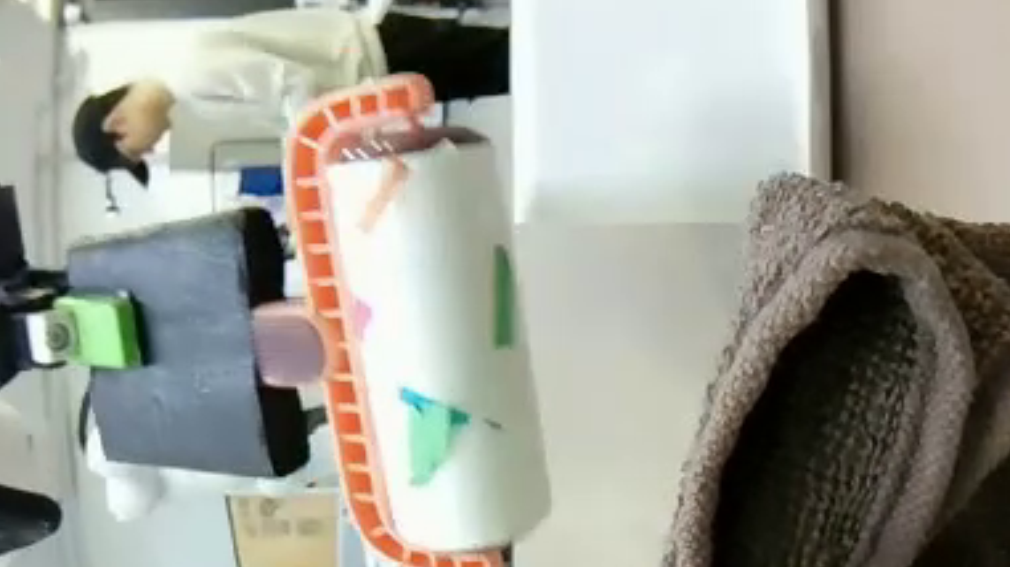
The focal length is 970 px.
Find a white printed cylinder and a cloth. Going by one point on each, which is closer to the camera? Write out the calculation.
White printed cylinder: at (420, 231), depth ≈ 21.8 cm
Cloth: at (921, 541), depth ≈ 10.9 cm
Comparison: 10.9 < 21.8
Closer to the camera: cloth
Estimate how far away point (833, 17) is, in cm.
30.0
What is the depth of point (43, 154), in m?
5.090
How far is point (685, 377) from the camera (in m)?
0.438
